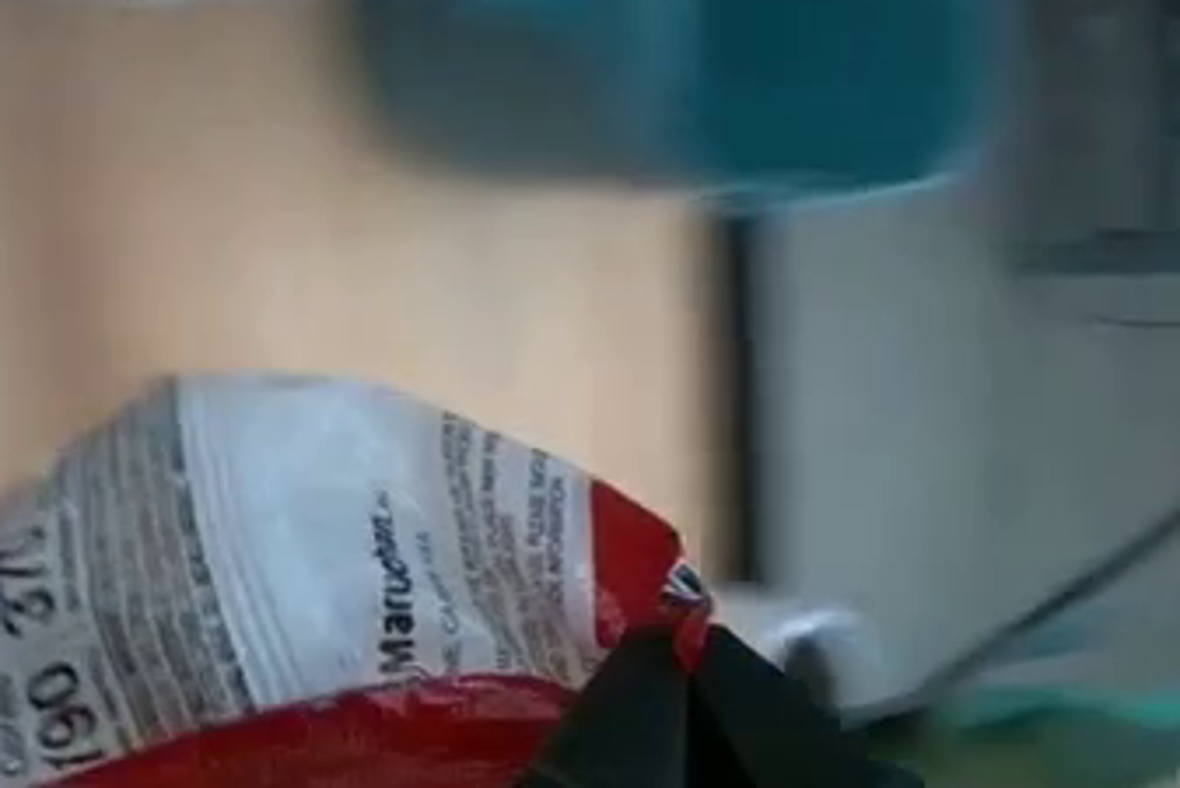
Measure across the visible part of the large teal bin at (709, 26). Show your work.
Physical span ≈ 20.1 cm
Edges: (358, 17), (992, 17)
Span in pixels = 992 − 358 = 634 px
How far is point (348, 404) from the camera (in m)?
0.13
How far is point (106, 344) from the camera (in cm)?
28.4
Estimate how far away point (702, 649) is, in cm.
9.9
